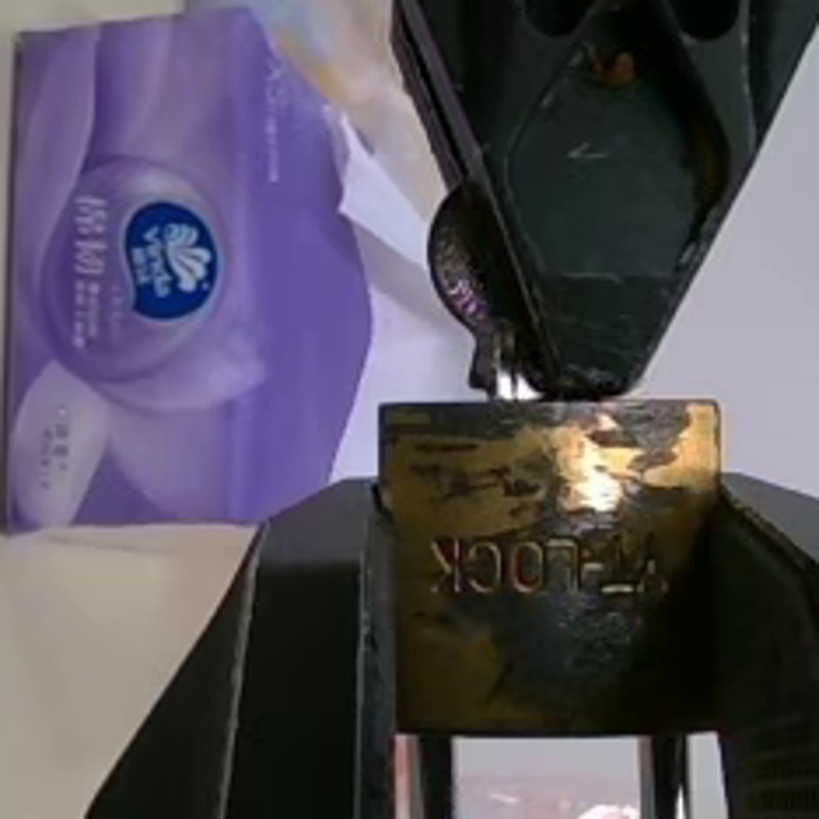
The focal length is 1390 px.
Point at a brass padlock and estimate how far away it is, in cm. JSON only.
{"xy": [547, 523], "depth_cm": 9.7}
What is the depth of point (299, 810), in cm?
6.5
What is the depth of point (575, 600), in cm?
9.7
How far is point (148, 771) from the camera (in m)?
0.068
